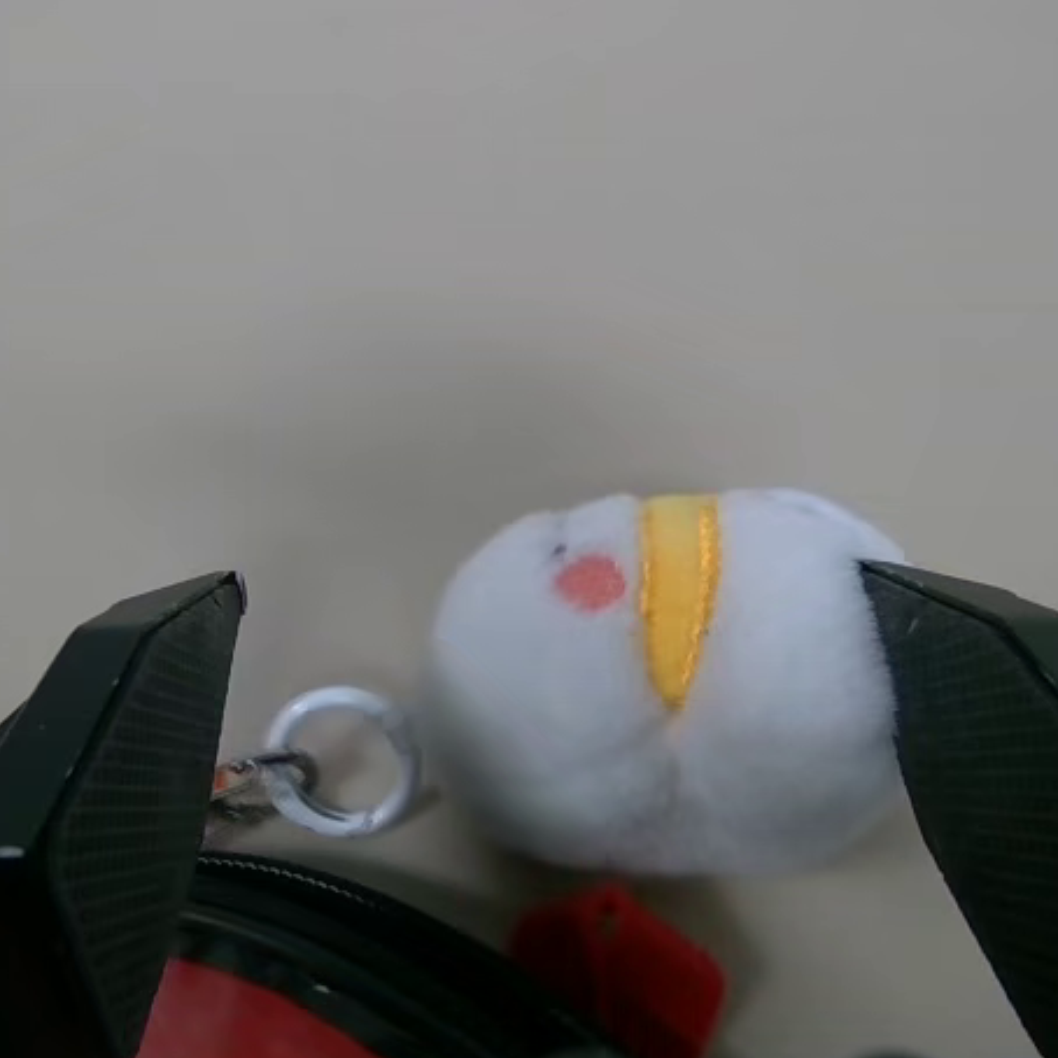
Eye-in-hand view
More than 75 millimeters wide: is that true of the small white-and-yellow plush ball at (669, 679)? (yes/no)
No.
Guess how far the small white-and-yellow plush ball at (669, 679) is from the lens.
About 0.094 meters.
